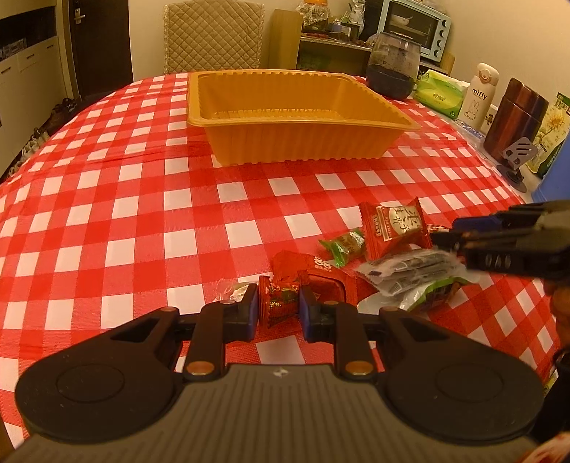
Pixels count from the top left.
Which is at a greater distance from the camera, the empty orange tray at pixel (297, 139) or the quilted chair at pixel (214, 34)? quilted chair
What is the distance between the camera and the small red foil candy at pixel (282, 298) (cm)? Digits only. 14.1
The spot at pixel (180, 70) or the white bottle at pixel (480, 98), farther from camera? spot at pixel (180, 70)
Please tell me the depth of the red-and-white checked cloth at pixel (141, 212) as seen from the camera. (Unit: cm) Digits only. 23.0
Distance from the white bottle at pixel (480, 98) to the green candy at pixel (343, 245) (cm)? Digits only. 56.2
